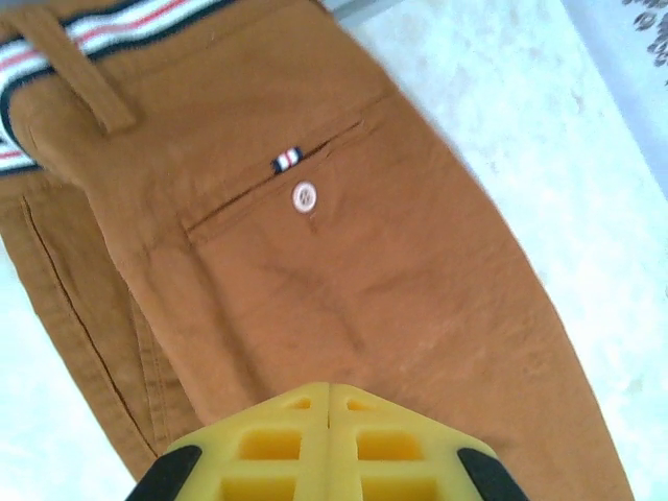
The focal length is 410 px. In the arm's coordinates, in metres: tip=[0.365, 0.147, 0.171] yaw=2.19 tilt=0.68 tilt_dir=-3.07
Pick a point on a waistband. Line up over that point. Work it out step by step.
Waistband: at (95, 36)
Where the gripper would land: (230, 344)
Gap right in the image ≈ -0.076 m
Gap up in the image ≈ 0.162 m
Image right, in the arm's axes = (cos(yaw), sin(yaw)) = (cos(2.19), sin(2.19)) = (-0.580, 0.814)
Image up, in the arm's axes = (-sin(yaw), cos(yaw)) = (-0.814, -0.580)
Move = gap right × image right + gap up × image up = -0.076 × (-0.580, 0.814) + 0.162 × (-0.814, -0.580) = (-0.088, -0.156) m
Target = tip + move = (0.365, 0.147) + (-0.088, -0.156) = (0.277, -0.009) m
Distance to move = √((-0.088)² + (-0.156)²) = 0.179 m
Lined up to begin with (within 0.02 m)? 0.179 ≥ 0.02, so no
